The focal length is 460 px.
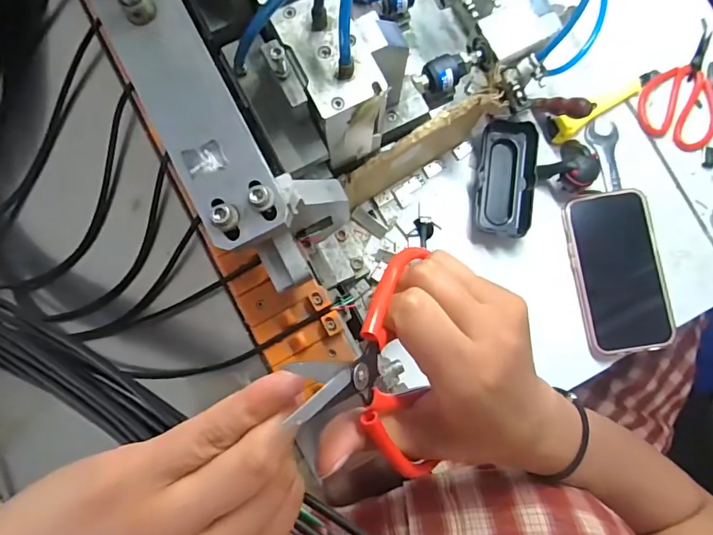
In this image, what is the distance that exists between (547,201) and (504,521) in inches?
12.47

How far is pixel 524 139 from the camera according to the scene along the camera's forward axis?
43.8 centimetres

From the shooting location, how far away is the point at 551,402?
239 millimetres

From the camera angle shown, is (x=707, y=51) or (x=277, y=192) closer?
(x=277, y=192)

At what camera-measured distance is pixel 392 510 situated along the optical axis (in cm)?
25.3

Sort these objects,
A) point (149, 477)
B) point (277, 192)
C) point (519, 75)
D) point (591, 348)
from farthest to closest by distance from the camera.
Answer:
point (591, 348) > point (519, 75) > point (277, 192) > point (149, 477)

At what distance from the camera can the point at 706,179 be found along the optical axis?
446mm

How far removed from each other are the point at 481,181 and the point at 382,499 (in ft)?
0.970

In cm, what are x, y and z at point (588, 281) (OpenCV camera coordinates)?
(24.5, 1.4, 47.3)

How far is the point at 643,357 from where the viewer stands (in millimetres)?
524

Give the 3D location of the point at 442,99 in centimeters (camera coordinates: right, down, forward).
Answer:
(7.3, -14.2, 38.8)

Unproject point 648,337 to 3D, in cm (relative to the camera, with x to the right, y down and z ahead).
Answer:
(27.8, 6.6, 42.3)

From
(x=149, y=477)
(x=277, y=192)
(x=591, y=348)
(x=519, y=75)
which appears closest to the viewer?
(x=149, y=477)

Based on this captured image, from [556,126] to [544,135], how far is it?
14 mm

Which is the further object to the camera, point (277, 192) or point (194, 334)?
point (194, 334)

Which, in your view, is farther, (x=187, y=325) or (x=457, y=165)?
(x=457, y=165)

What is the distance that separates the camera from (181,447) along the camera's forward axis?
151 millimetres

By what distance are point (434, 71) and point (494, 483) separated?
29.2cm

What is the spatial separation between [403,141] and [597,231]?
0.243 meters

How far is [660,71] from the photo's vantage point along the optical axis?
1.485 feet

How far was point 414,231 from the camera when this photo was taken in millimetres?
437

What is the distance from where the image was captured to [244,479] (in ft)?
0.485

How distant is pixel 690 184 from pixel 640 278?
11.3 centimetres
